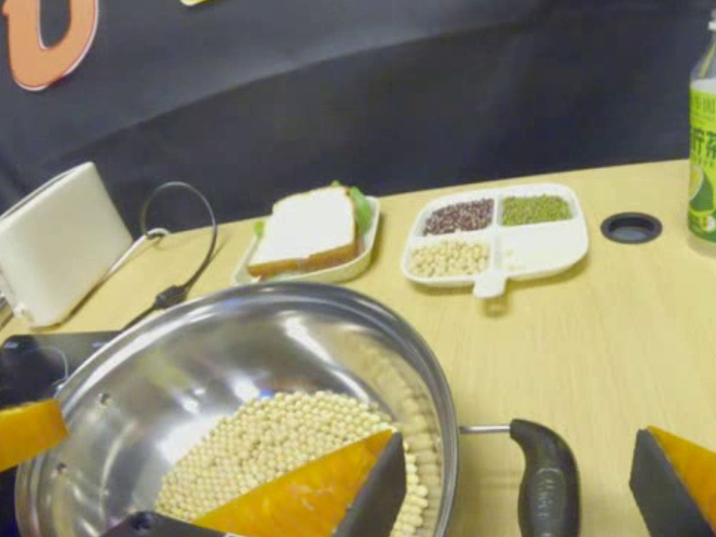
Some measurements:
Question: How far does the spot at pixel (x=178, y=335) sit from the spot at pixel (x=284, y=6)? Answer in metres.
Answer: Approximately 0.552 metres.

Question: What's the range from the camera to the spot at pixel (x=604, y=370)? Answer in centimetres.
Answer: Approximately 25.0 centimetres.

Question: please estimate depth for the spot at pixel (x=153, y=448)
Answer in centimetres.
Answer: Approximately 28.8 centimetres.

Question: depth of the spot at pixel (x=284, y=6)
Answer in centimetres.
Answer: Approximately 60.2 centimetres.

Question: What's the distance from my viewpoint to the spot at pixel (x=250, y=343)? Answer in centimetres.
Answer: Approximately 31.8 centimetres.

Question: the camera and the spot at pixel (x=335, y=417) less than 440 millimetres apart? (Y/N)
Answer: Y.

